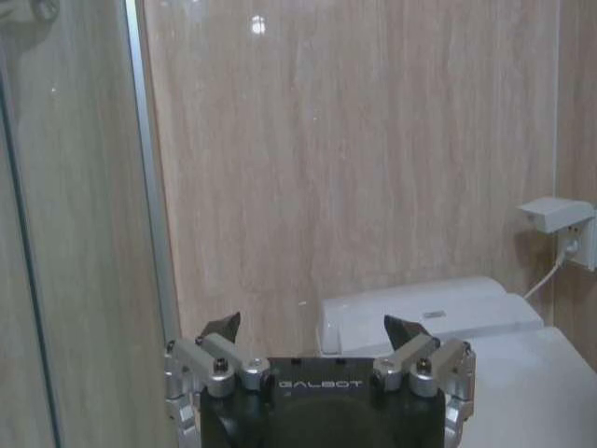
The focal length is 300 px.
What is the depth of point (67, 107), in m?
0.731
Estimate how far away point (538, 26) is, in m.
0.786
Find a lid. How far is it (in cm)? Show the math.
Location: (463, 308)
Opposite edges: (318, 332), (523, 298)
Apparent size = √((523 - 318)² + (332 - 298)²) = 208 px
True size ≈ 41.2 cm
Depth = focal length · true size / apparent size = 300 · 41.2 / 208 = 59.4 cm
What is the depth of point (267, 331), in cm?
81.7
